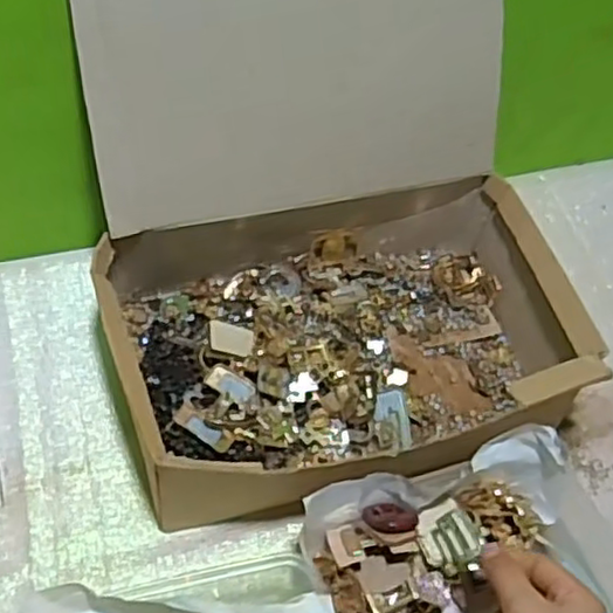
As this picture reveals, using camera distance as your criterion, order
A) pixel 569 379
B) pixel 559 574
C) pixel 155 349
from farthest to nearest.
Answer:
1. pixel 155 349
2. pixel 569 379
3. pixel 559 574

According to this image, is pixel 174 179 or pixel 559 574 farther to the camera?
pixel 174 179

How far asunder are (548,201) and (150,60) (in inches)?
17.18

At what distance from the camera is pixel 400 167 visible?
613 millimetres

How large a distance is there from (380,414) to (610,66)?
0.396 m

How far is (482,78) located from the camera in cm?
58.2

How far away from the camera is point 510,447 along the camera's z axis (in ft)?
1.748

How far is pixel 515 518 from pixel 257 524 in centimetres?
17.8

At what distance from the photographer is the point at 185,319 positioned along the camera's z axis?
0.609 m

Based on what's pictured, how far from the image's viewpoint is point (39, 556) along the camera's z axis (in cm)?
52.6

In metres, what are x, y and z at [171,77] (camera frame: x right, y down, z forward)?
(-0.095, -0.161, 0.528)

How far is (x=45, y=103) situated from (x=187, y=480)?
286 mm

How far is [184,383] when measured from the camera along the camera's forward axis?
568 mm

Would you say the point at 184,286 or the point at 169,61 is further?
the point at 184,286

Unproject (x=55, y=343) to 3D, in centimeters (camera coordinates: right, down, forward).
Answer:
(-20.2, 2.9, 61.8)

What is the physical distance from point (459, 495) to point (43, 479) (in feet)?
0.969

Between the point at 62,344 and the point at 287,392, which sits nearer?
the point at 287,392

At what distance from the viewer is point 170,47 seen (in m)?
0.517

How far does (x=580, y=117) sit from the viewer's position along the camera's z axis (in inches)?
29.17

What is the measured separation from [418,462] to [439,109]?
275 millimetres

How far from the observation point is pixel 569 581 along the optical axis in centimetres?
44.5

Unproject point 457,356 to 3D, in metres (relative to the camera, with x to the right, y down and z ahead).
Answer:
(0.126, 0.041, 0.640)

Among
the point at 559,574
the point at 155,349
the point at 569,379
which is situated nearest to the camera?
the point at 559,574
